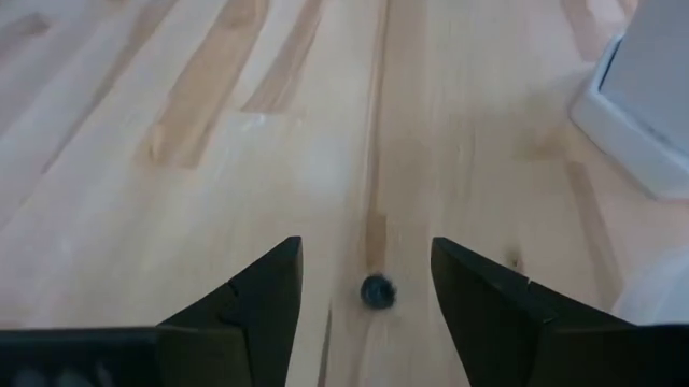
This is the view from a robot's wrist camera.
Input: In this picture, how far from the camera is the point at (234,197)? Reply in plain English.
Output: The point at (234,197) is at a depth of 19.1 cm.
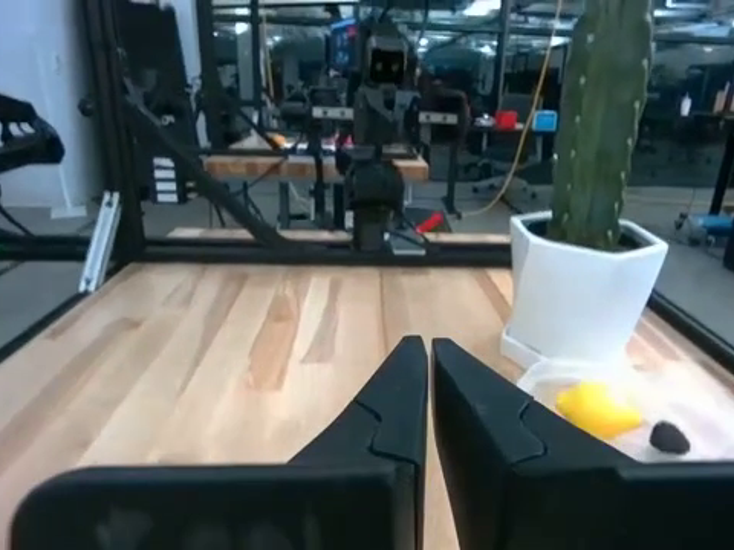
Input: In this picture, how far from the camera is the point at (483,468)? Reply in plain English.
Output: The point at (483,468) is at a depth of 7.1 cm.
